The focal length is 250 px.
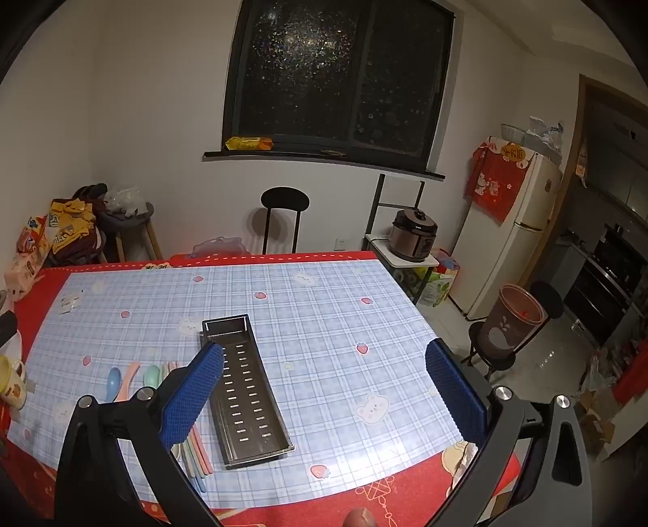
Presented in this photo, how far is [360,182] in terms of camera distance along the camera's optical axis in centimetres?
147.2

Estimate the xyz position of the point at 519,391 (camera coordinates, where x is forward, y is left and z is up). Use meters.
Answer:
(1.155, -1.360, -0.841)

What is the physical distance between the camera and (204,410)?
338mm

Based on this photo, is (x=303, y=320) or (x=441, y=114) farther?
(x=441, y=114)

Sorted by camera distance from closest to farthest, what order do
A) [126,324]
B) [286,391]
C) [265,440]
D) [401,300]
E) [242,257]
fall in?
[265,440] < [286,391] < [126,324] < [401,300] < [242,257]

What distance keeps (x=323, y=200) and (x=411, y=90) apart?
100.8 centimetres

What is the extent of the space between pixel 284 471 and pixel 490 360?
100.9cm

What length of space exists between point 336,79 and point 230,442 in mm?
1641

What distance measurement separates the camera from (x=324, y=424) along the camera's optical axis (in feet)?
1.178

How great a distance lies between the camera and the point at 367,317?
1.927ft

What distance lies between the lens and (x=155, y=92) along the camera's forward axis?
81.5 centimetres

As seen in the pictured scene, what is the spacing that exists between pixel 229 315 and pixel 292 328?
14.7 centimetres

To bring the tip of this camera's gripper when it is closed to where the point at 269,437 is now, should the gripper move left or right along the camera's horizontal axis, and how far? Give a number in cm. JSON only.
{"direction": "left", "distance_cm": 8.5}

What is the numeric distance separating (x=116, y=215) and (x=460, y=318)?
92.81 inches

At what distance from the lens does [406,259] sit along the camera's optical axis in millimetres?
1469

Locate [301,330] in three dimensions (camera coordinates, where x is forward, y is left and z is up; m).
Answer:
(0.529, 0.044, -0.133)

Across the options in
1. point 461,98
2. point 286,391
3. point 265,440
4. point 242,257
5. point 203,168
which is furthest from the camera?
point 461,98

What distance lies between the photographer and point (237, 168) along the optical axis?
1211 mm

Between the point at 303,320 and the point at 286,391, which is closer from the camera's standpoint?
the point at 286,391

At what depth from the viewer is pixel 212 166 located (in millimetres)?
1159

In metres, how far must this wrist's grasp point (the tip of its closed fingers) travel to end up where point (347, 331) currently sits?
0.431

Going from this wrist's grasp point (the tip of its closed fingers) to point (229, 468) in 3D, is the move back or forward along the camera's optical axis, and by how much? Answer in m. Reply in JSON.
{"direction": "forward", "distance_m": 0.136}

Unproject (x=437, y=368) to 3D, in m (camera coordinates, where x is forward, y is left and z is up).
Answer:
(0.091, -0.048, -0.042)

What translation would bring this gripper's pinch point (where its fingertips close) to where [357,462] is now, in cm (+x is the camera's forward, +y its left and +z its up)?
(17.5, -5.3, -26.7)

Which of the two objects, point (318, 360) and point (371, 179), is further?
point (371, 179)

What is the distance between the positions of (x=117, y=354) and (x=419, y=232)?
4.701ft

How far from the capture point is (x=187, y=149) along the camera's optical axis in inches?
41.86
